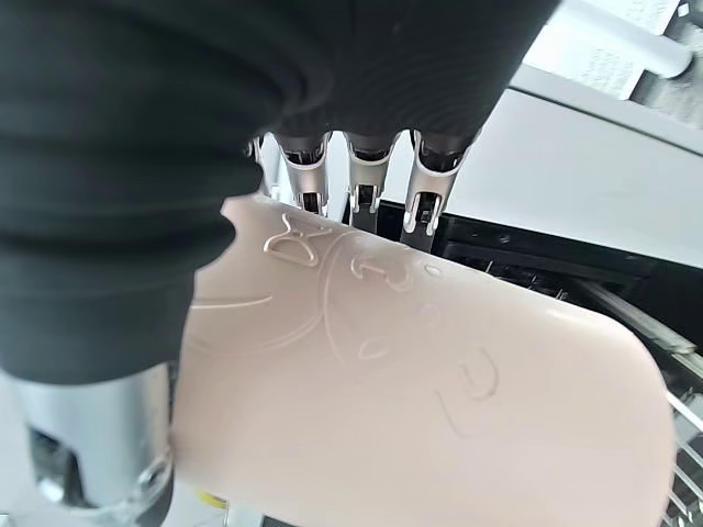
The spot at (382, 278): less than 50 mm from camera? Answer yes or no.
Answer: no
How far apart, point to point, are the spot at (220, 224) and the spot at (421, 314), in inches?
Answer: Approximately 2.1 in.
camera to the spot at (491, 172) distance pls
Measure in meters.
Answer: The camera is 0.275 m from the spot at (491, 172).
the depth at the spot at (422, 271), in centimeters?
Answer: The camera is 9.4 cm from the spot at (422, 271).
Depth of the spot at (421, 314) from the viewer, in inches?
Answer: 3.4 in from the camera.
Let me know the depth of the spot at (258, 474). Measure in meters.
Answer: 0.078 m from the camera.
